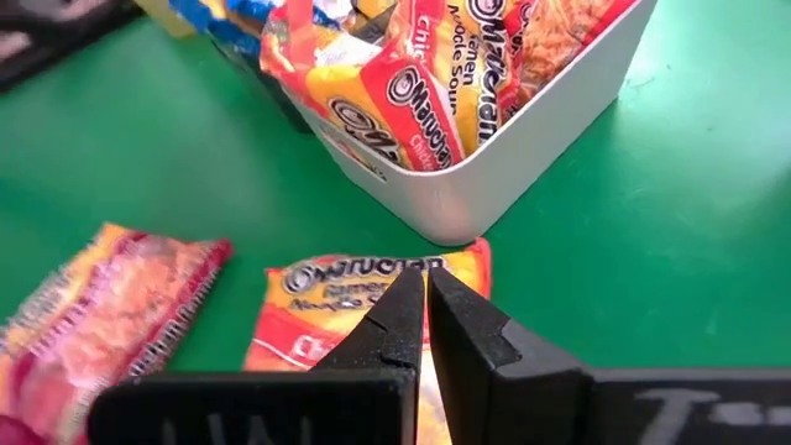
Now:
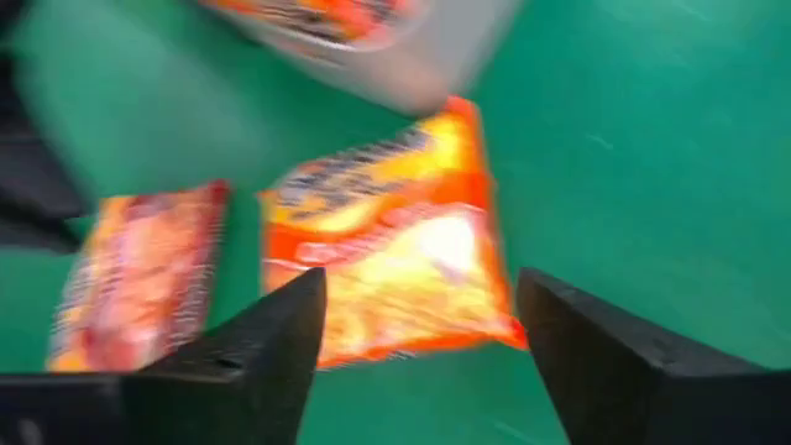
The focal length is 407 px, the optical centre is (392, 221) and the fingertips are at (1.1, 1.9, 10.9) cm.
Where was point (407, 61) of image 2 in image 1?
[447, 195]
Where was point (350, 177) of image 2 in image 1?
[362, 281]
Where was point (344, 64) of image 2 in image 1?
[387, 180]
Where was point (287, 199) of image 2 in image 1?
[293, 284]
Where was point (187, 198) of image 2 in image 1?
[188, 250]
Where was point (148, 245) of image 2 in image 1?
[132, 285]
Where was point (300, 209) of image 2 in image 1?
[305, 298]
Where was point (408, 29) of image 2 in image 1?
[456, 167]
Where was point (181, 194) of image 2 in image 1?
[182, 244]
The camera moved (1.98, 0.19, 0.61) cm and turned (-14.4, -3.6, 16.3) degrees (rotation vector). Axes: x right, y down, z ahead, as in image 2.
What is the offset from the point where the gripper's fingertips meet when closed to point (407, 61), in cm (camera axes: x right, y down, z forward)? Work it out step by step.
Match in image 1: (447, 195)
Lens distortion: small
Corrected for the turn = (447, 195) rotated by (14.4, 3.6, -16.3) degrees = (451, 69)
Shift in x = 451 - 407 = 44 px
Pixels from centre = 451 - 392 = 59 px
Depth = (focal length * move right - pixels from centre * move ahead) / shift = (407 * 1.98 - 59 * 0.61) / 44 = (805.86 - 35.99) / 44 = 769.87 / 44 = 17.5 cm
Right of the camera = (x - centre x) * depth / focal length = (407 - 392) * 17.5 / 407 = 0.6 cm
Down from the camera = (y - centre y) * depth / focal length = (61 - 221) * 17.5 / 407 = -6.9 cm
Offset = (right, down, depth) - fingertips = (0.6, -6.9, 17.5) - (1.1, 1.9, 10.9) = (-0.5, -8.8, 6.6) cm
If I closed now, would that point be between the fingertips? no
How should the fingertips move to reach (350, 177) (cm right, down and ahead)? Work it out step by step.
Match in image 1: (362, 281)
Lens distortion: small
Corrected for the turn = (362, 281) rotated by (14.4, 3.6, -16.3) degrees = (391, 182)
Shift in x = 391 - 350 = 41 px
Pixels from centre = 391 - 392 = -1 px
Depth = (focal length * move right - pixels from centre * move ahead) / shift = (407 * 1.98 - (-1) * 0.61) / 41 = (805.86 - (-0.61)) / 41 = 806.47 / 41 = 19.7 cm
Right of the camera = (x - centre x) * depth / focal length = (350 - 392) * 19.7 / 407 = -2.0 cm
Down from the camera = (y - centre y) * depth / focal length = (177 - 221) * 19.7 / 407 = -2.1 cm
Offset = (right, down, depth) - fingertips = (-2.0, -2.1, 19.7) - (1.1, 1.9, 10.9) = (-3.1, -4.0, 8.8) cm
If I closed now, would that point be between the fingertips? no
